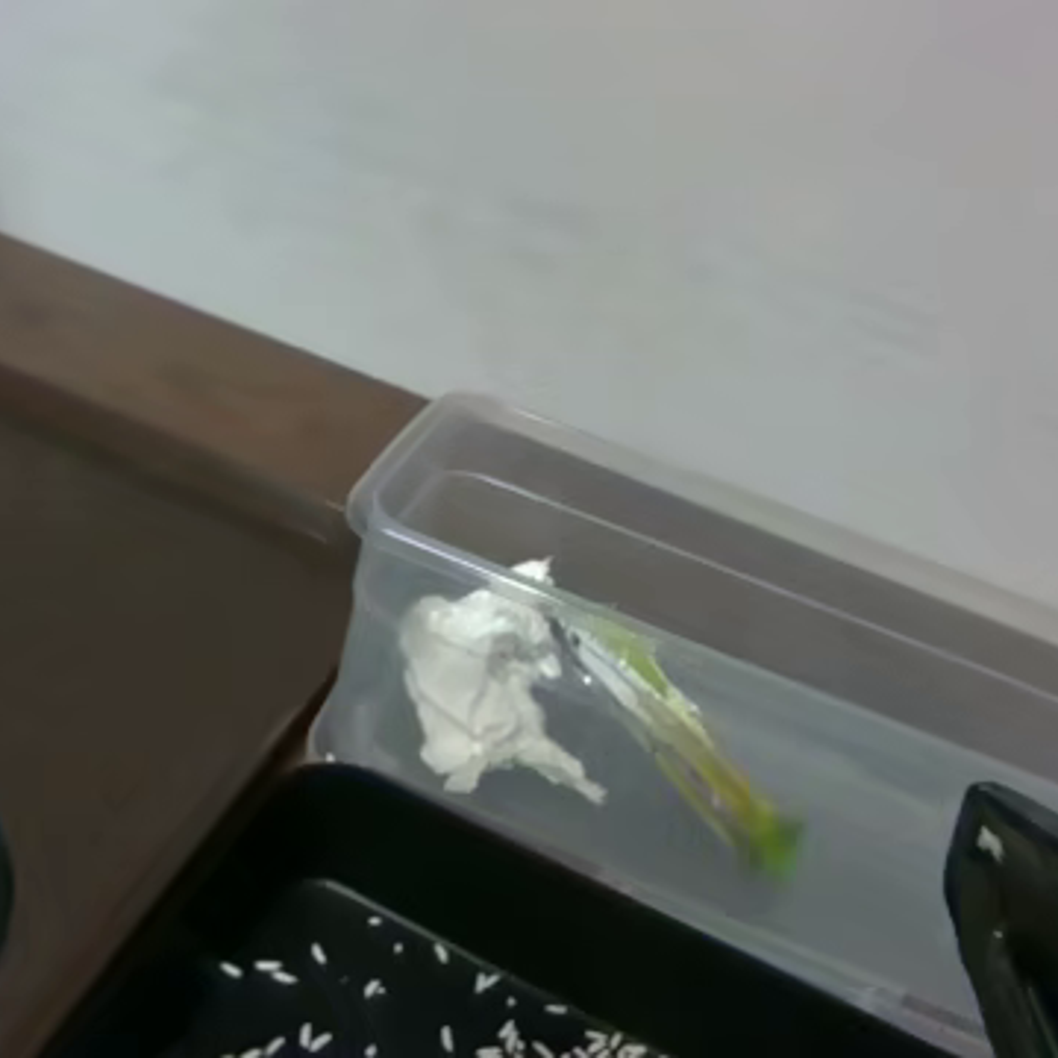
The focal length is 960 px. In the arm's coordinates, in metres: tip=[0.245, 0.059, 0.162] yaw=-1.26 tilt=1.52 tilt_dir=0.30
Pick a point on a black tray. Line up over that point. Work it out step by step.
Black tray: pixel (345, 868)
Where the gripper would land: below the picture
Gap right in the picture ≈ 0.002 m
Gap up in the picture ≈ 0.139 m
Picture right, in the arm's axes = (cos(yaw), sin(yaw)) = (cos(-1.26), sin(-1.26)) = (0.306, -0.952)
Picture up, in the arm's axes = (-sin(yaw), cos(yaw)) = (0.952, 0.306)
Move = gap right × picture right + gap up × picture up = 0.002 × (0.306, -0.952) + 0.139 × (0.952, 0.306) = (0.133, 0.041) m
Goal = tip + move = (0.245, 0.059) + (0.133, 0.041) = (0.378, 0.100) m
Distance to move = √(0.133² + 0.041²) = 0.139 m
Lined up to begin with (within 0.02 m)? 0.139 ≥ 0.02, so no
